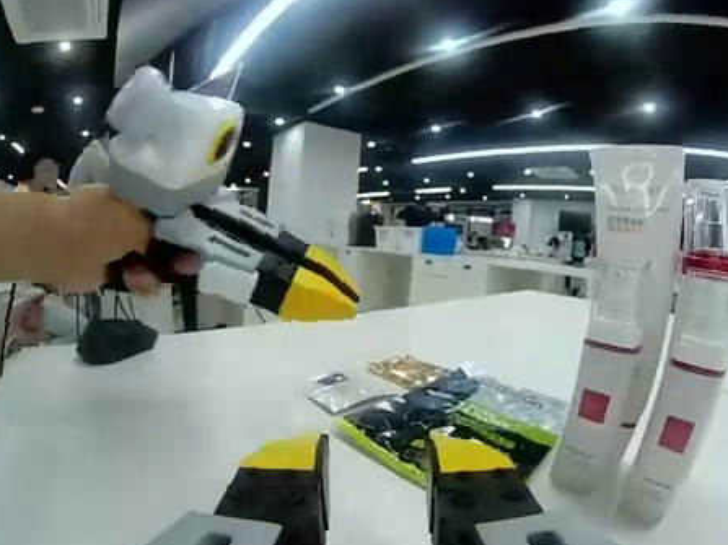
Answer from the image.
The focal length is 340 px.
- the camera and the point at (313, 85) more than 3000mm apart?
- yep
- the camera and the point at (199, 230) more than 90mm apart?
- yep
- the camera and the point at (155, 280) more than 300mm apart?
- nope
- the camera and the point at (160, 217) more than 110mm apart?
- yep
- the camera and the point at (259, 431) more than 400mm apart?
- nope
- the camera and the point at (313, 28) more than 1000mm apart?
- yep
